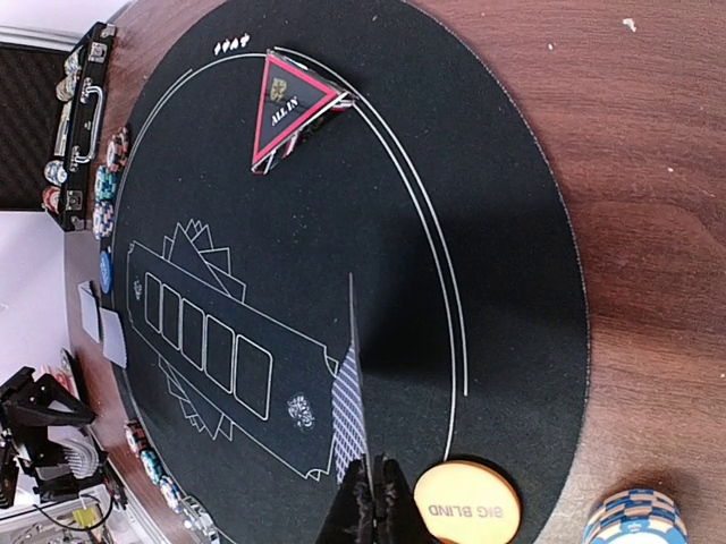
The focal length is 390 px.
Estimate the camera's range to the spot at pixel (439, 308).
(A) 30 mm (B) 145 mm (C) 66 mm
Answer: (B)
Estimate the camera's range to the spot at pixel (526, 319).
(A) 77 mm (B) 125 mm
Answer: (B)
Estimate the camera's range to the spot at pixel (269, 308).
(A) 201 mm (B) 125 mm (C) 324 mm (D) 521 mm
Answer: (A)
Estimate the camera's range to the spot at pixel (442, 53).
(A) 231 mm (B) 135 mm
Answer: (B)
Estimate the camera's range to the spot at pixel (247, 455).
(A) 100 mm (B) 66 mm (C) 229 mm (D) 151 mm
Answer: (C)
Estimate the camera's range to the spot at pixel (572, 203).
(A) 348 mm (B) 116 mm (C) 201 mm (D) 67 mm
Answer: (B)
